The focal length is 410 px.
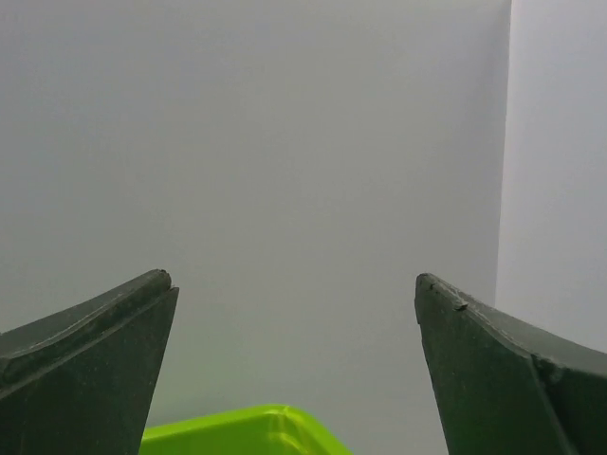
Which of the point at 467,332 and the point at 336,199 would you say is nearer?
the point at 467,332

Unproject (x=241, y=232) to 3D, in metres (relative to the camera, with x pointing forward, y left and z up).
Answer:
(0.418, 0.063, -0.005)

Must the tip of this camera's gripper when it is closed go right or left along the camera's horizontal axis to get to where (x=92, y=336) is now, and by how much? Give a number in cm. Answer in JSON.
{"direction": "left", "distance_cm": 4.4}

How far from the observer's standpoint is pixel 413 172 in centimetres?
55.2

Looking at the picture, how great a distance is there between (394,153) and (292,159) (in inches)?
6.08

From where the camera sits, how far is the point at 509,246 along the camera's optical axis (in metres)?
0.659

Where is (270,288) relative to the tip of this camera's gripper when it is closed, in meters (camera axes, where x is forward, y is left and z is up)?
(0.289, 0.031, -0.047)

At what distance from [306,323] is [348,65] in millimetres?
304

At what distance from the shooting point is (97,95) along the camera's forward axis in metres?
0.344

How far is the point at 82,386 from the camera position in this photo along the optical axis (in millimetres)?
89

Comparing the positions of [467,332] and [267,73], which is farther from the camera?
[267,73]

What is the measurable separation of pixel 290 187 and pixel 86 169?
19.8 centimetres

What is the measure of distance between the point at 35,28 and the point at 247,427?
1.251ft

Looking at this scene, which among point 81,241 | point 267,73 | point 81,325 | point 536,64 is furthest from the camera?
point 536,64

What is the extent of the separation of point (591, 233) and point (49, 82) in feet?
2.168

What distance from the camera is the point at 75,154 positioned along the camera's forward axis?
0.337 m

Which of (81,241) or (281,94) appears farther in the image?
(281,94)

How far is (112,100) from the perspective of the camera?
1.150 ft

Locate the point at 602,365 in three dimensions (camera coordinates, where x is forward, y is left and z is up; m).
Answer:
(0.066, -0.049, -0.023)

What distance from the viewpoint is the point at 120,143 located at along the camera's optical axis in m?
0.355

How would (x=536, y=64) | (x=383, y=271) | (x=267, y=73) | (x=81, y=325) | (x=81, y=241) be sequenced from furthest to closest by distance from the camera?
(x=536, y=64), (x=383, y=271), (x=267, y=73), (x=81, y=241), (x=81, y=325)

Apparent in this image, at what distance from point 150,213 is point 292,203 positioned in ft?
0.491

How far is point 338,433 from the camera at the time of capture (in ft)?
1.632

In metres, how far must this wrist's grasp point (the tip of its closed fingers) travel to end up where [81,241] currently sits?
0.263

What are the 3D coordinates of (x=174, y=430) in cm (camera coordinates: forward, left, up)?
(35.8, 11.4, -17.9)

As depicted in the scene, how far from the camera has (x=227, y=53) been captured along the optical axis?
40.3 cm

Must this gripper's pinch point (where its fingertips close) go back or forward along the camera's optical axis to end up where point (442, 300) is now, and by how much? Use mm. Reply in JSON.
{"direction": "back", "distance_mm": 31}
